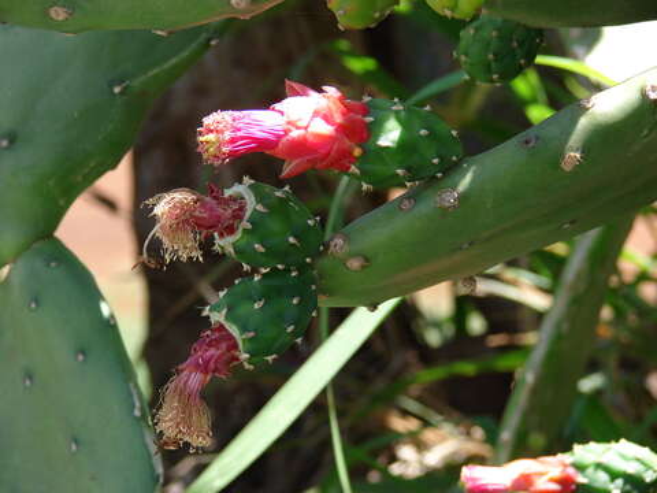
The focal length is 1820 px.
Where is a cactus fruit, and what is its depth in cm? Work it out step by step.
Position in the image: (336, 136)
Opposite edges: (201, 128), (461, 149)
Size in the image = sqrt((461 - 201)**2 + (149 - 128)**2) = 261 px
Real size ~ 6.5 cm
Distance = focal length * real size / size in the image = 1820 * 6.5 / 261 = 45.3 cm
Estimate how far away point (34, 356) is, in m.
0.575
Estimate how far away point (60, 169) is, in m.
0.584
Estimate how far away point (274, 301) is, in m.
0.452
